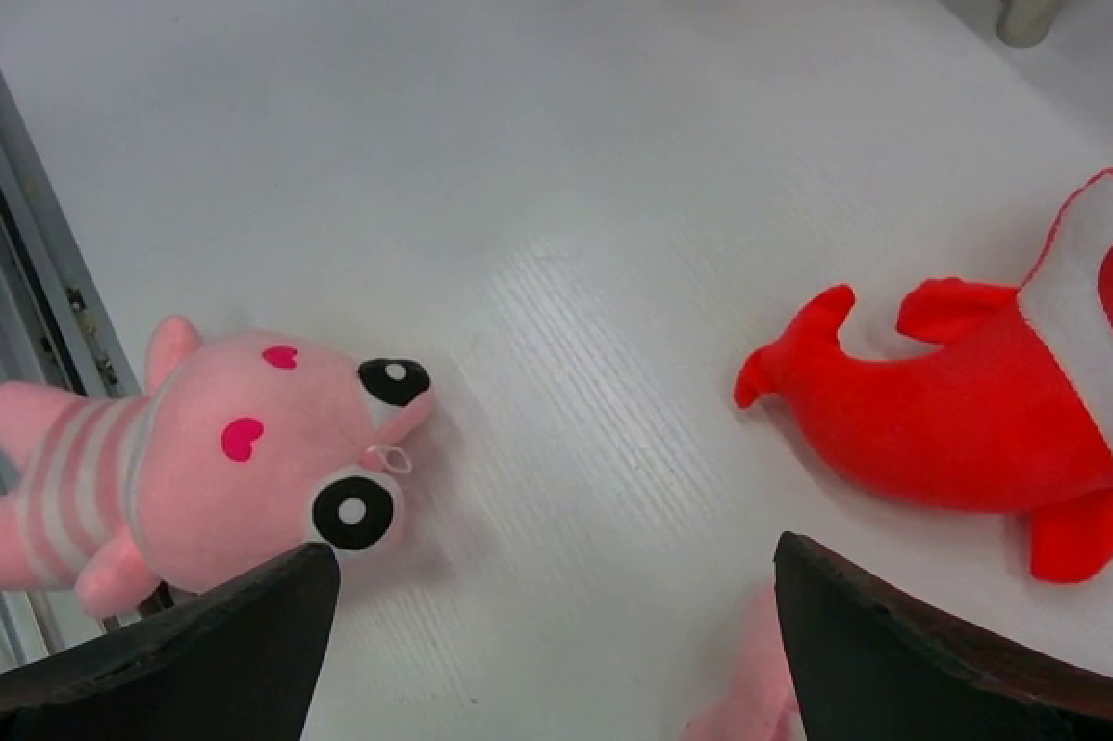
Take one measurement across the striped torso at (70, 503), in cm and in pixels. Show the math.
Physical size ≈ 7.9 cm
Opposite edges: (54, 584), (91, 401)
Size in the image = √((91 − 54)² + (584 − 401)²) = 187 px
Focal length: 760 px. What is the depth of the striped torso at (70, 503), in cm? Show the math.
Depth = focal length × physical size ÷ size in the image = 760 × 7.9 ÷ 187 = 32.1 cm
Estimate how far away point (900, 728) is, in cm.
9.0
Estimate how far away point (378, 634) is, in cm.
33.7
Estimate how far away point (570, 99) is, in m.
0.393
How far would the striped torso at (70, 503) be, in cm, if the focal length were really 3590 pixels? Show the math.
Depth = focal length × physical size ÷ size in the image = 3590 × 7.9 ÷ 187 = 151.7 cm
